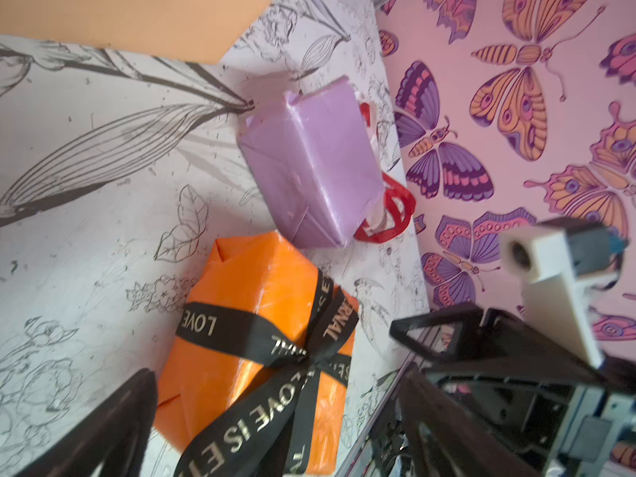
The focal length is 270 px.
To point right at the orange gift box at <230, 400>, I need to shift 0.028 m to the left and 0.057 m down.
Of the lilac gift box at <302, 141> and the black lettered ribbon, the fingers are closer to the black lettered ribbon.
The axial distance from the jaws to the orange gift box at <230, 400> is 0.032 m.
